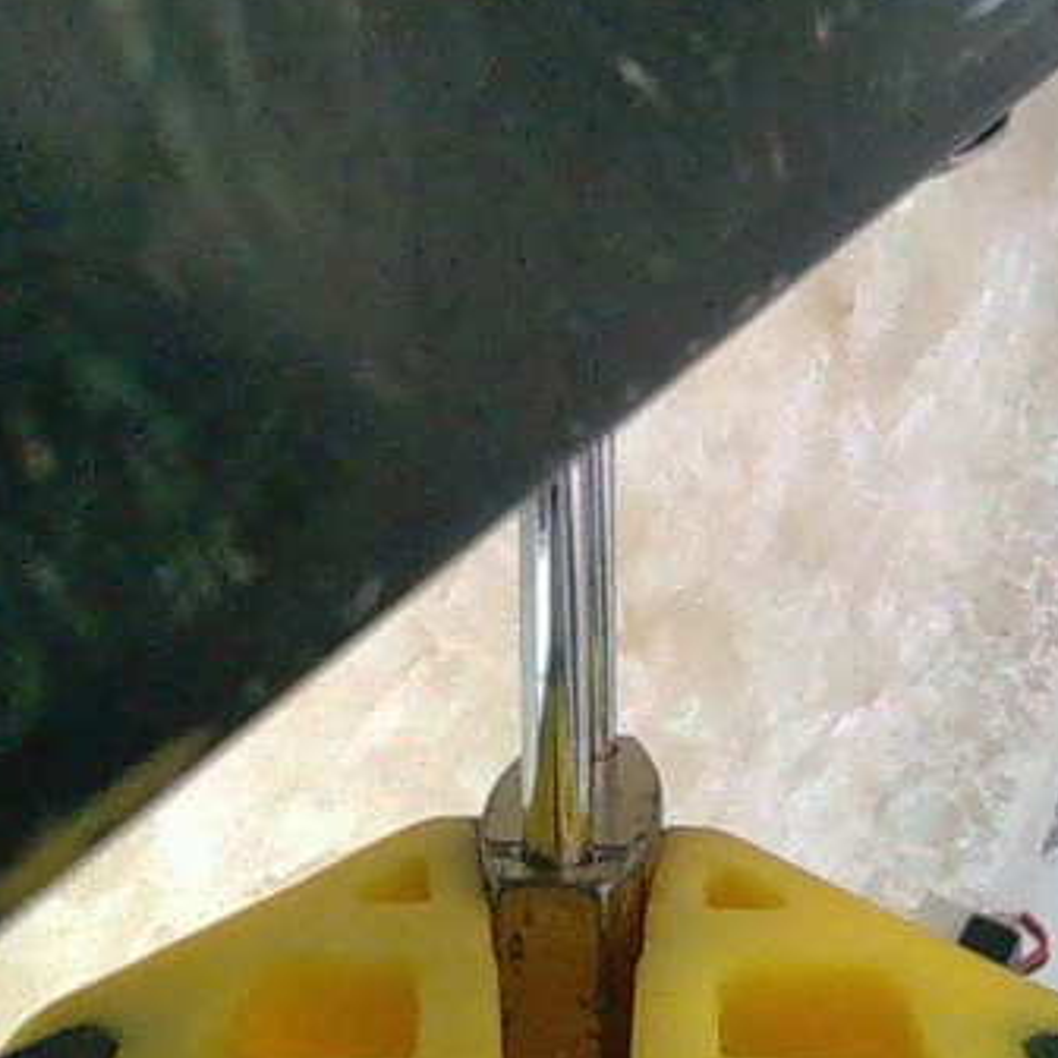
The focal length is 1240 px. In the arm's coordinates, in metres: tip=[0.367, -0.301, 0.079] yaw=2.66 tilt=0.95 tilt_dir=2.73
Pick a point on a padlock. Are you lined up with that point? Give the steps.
Padlock: at (571, 823)
Going straight down, the gripper lands at: (78, 639)
Error right in the image ≈ -0.003 m
Error up in the image ≈ 0.011 m (as if seen from straight overhead; perspective puts the point's pixel below the landing spot)
Image right, in the arm's axes = (cos(yaw), sin(yaw)) = (cos(2.66), sin(2.66)) = (-0.886, 0.463)
Image up, in the arm's axes = (-sin(yaw), cos(yaw)) = (-0.463, -0.886)
Move = error right × image right + error up × image up = -0.003 × (-0.886, 0.463) + 0.011 × (-0.463, -0.886) = (-0.002, -0.011) m
Target = tip + move = (0.367, -0.301) + (-0.002, -0.011) = (0.365, -0.312) m
Distance to move = √((-0.002)² + (-0.011)²) = 0.011 m
Lined up (within 0.02 m)? 0.011 < 0.02, so yes
